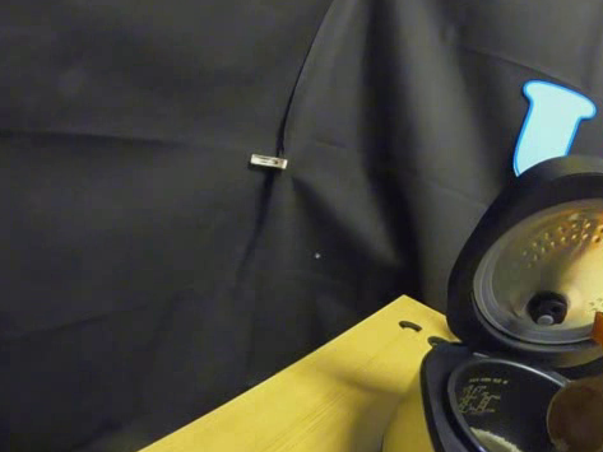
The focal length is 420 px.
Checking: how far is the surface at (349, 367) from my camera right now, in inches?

Looks like 23.0 inches.

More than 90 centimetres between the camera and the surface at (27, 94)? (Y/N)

N

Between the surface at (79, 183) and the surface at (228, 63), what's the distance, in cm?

That's roughly 40.5 centimetres.

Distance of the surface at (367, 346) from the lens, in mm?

Roughly 657 millimetres from the viewpoint.

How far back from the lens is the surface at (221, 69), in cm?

Estimated at 77.3 centimetres.

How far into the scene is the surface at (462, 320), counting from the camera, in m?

Its depth is about 0.385 metres.

